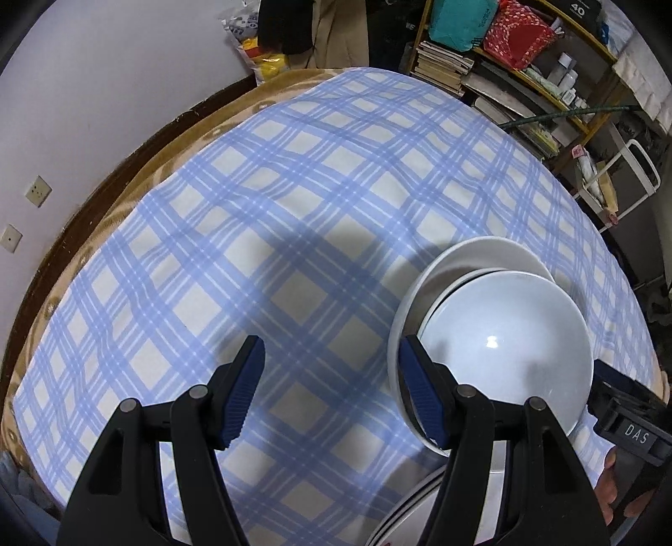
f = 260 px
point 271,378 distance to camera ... 158 mm
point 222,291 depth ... 174 mm
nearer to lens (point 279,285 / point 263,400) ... point 263,400
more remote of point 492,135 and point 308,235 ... point 492,135
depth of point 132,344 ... 151 mm
